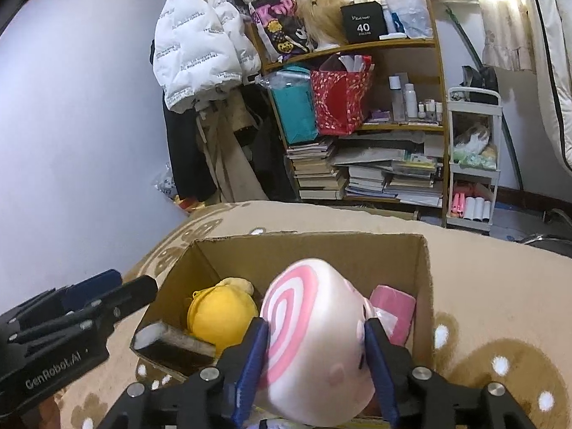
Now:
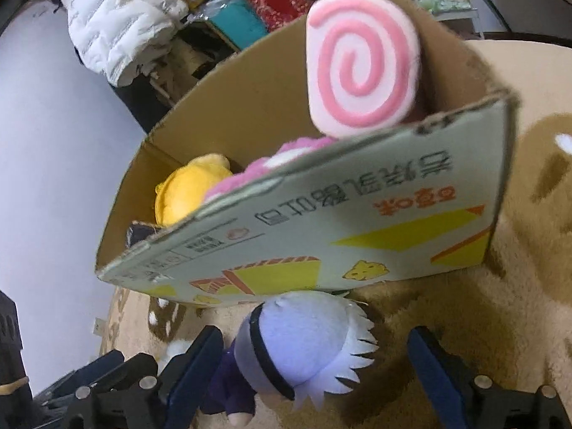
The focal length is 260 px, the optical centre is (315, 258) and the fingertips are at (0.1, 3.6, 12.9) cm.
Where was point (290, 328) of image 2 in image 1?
out of view
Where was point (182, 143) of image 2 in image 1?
[223, 262]
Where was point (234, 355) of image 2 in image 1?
out of view
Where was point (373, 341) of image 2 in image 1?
out of view
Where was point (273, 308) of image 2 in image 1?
out of view
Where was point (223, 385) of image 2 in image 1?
out of view
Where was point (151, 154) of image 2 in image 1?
[195, 256]
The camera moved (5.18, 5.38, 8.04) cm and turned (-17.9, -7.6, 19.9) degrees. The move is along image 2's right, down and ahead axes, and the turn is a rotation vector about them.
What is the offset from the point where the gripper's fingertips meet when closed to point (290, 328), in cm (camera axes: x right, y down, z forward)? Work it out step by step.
In image 1: out of view, so can't triangulate
Estimated depth ≈ 10.9 cm
Right of the camera = (x - centre x) * depth / focal length = (290 - 315) * 10.9 / 260 = -1.0 cm
Down from the camera = (y - centre y) * depth / focal length = (328 - 258) * 10.9 / 260 = 2.9 cm
From the fingertips = (right, down, depth) - fingertips = (-1.0, 2.9, 10.9) - (0.1, 3.6, 12.9) = (-1.1, -0.7, -2.0) cm
Between the fingers? maybe
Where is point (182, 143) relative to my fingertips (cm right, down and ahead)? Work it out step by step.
In image 1: (223, 262)
Lens distortion: too large to triangulate
Estimated depth ≈ 20.6 cm
Right of the camera ≈ -12.8 cm
Down from the camera ≈ -11.0 cm
From the fingertips = (right, down, depth) - fingertips = (-12.8, -11.0, 20.6) - (0.1, 3.6, 12.9) = (-12.9, -14.6, 7.7) cm
Between the fingers? no
